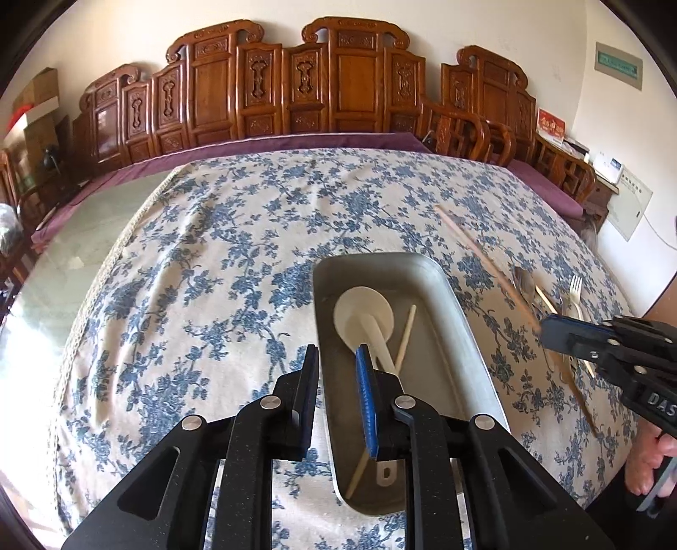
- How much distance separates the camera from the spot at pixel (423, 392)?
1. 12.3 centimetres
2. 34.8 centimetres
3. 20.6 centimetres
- 3
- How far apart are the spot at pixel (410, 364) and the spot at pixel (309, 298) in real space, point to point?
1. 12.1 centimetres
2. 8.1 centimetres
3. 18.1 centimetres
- 1
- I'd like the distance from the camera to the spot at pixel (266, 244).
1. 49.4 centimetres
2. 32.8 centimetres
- 2
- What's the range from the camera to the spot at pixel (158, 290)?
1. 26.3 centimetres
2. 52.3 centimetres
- 1
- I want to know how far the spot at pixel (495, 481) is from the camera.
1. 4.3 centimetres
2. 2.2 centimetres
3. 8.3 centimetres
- 1
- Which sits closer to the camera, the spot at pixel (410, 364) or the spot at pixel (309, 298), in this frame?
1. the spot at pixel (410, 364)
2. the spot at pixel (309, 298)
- 1
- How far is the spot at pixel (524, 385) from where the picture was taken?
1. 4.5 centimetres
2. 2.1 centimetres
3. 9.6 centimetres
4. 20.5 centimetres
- 4
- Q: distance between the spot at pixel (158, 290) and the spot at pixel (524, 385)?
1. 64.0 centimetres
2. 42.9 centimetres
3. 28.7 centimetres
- 2
